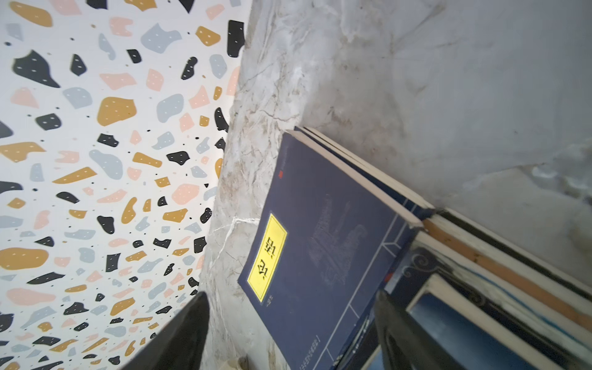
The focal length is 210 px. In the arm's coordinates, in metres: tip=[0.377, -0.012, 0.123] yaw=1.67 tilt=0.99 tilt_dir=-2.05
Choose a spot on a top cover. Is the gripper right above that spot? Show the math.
Top cover: pixel (320, 240)
Where the gripper would land: (361, 273)
Gap right in the picture: about -0.036 m
Gap up in the picture: about 0.013 m
Picture right, in the arm's axes = (cos(yaw), sin(yaw)) = (cos(1.67), sin(1.67)) = (-0.099, 0.995)
Picture up, in the arm's axes = (-sin(yaw), cos(yaw)) = (-0.995, -0.099)
Move = gap right * picture right + gap up * picture up = -0.036 * (-0.099, 0.995) + 0.013 * (-0.995, -0.099) = (-0.009, -0.037) m
Target = tip + move = (0.377, -0.012) + (-0.009, -0.037) = (0.368, -0.049) m
Length of the move = sqrt((-0.009)^2 + (-0.037)^2) = 0.038 m
Lined up (within 0.02 m)? 0.038 >= 0.02, so no
